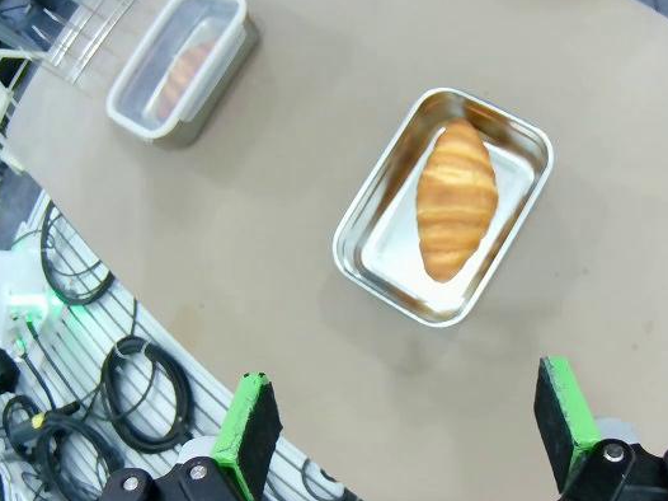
In the real world, the longest dimension of the golden bread roll at (457, 196) is about 13.6 cm.
The container at (173, 80) appears at a camera distance of 46.2 cm.
The distance from the container at (173, 80) to the golden bread roll at (457, 196) is 36.0 cm.
The estimated width of the golden bread roll at (457, 196) is 6.8 cm.
